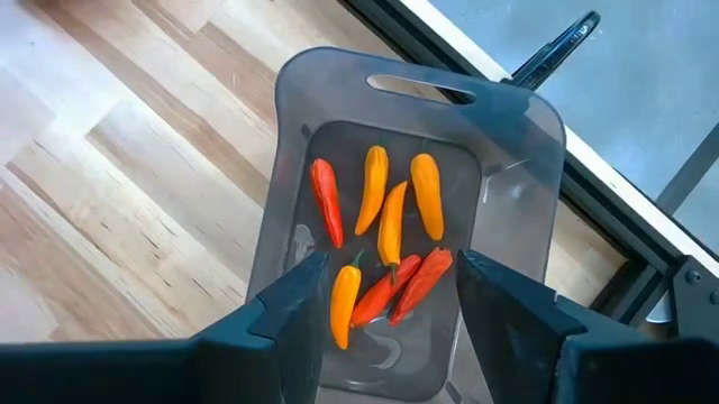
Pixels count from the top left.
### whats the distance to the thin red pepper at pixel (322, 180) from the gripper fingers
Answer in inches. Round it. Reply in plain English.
The gap is 5 inches.

